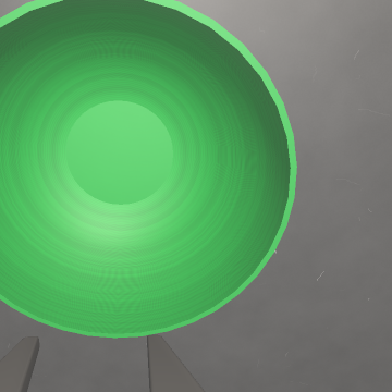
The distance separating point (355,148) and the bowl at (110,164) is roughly 6.5in.
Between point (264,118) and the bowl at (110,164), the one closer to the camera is point (264,118).
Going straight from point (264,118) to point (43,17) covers 4.5in.
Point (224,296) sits 8.1in from the camera.
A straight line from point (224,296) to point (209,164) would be 3.3in long.
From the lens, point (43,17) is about 6.0in away.
